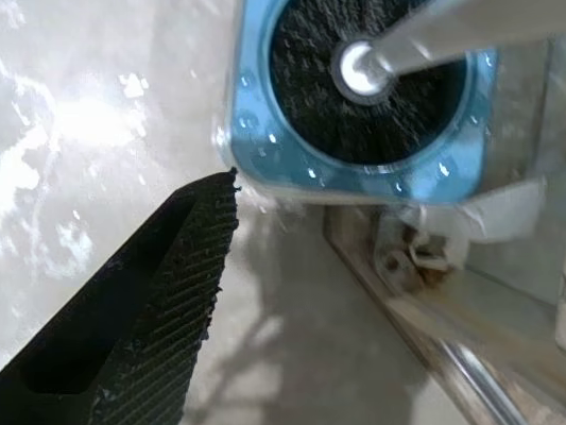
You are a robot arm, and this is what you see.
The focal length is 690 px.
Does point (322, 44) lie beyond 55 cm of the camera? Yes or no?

No

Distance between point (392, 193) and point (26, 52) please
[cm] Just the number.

24.1

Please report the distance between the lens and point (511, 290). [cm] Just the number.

27.4

